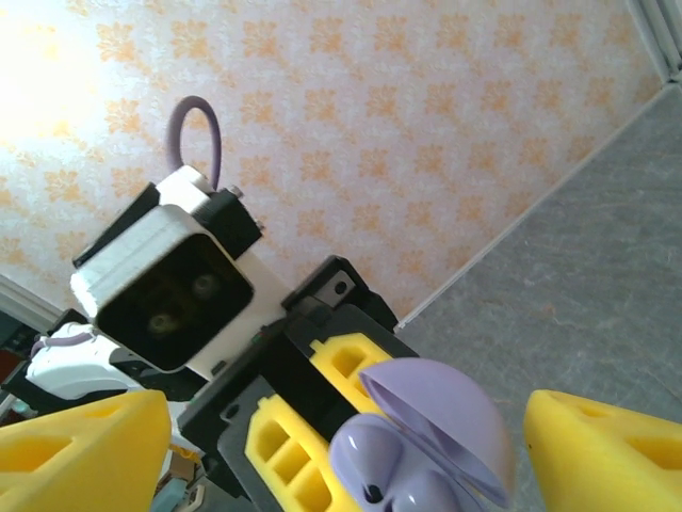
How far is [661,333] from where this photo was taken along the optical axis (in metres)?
0.413

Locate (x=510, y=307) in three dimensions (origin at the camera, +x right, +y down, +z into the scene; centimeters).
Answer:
(22.8, 7.6, 57.2)

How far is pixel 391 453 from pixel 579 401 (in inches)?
1.77

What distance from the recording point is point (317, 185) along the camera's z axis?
0.678 m

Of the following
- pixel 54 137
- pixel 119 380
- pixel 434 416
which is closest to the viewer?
pixel 434 416

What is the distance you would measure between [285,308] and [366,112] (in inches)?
20.73

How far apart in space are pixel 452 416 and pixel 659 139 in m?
0.670

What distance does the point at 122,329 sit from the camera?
0.399ft

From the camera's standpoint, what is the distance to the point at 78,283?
12.3cm

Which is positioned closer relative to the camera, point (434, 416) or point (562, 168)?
point (434, 416)

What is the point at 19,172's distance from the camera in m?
0.593

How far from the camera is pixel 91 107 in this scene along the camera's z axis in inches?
22.73

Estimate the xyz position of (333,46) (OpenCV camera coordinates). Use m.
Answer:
(-0.018, -0.299, 0.602)

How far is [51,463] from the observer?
62 mm

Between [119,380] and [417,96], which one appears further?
[417,96]

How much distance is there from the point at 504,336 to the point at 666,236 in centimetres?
21.9

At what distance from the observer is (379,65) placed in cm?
62.3

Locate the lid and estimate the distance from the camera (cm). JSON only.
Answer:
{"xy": [448, 411], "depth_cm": 9.3}
